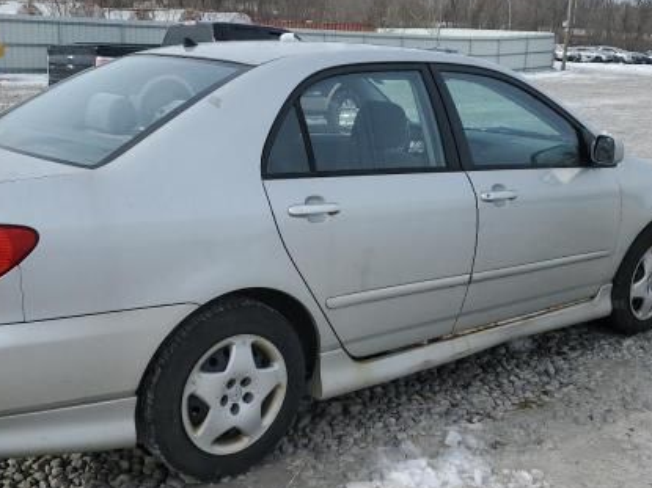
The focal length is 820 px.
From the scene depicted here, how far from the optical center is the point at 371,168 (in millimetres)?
3303

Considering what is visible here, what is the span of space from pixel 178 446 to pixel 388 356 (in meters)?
1.03

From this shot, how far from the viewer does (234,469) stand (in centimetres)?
299

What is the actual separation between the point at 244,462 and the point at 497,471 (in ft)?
3.20

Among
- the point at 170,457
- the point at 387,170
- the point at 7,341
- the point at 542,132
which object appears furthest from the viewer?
the point at 542,132

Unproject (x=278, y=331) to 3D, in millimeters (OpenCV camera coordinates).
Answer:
(-173, 322, 2984)

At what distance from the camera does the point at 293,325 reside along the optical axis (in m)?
3.13

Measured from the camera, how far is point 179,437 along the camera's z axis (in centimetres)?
280

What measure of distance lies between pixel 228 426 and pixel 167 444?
25 cm

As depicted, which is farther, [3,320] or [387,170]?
[387,170]

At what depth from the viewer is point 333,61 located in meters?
3.36

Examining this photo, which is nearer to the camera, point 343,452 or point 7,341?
point 7,341

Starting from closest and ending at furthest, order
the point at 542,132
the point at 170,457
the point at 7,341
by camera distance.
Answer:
the point at 7,341 < the point at 170,457 < the point at 542,132

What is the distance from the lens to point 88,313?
249cm

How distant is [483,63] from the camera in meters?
4.01

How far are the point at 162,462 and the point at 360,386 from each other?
2.90 ft

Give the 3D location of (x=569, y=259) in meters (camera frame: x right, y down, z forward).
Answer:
(1.19, 0.08, 4.12)

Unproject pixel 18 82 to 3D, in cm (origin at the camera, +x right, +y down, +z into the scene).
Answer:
(-917, -483, 2406)

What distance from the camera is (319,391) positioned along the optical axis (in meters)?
3.22

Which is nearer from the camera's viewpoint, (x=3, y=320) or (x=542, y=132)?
(x=3, y=320)

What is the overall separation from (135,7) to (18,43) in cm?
3561

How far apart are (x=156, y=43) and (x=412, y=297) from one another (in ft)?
95.0

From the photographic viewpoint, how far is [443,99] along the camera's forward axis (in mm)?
3675
